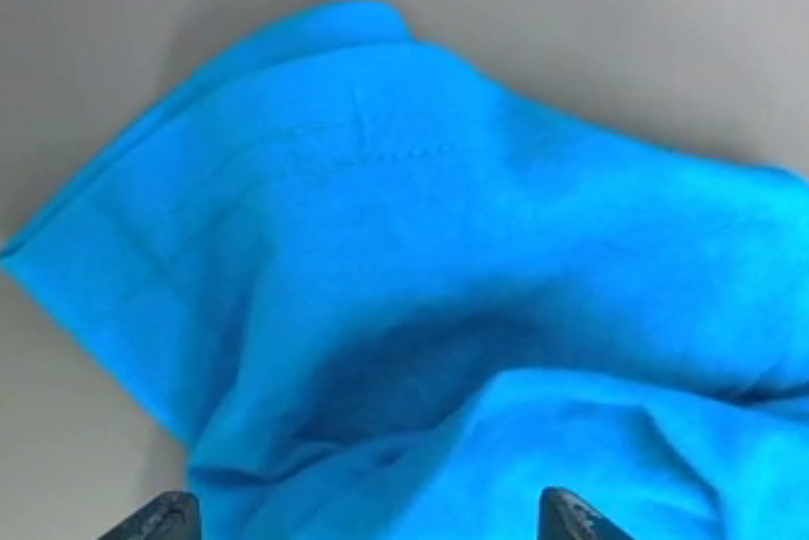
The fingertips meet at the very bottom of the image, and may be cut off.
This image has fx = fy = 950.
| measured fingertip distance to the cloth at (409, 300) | 4.4cm. |
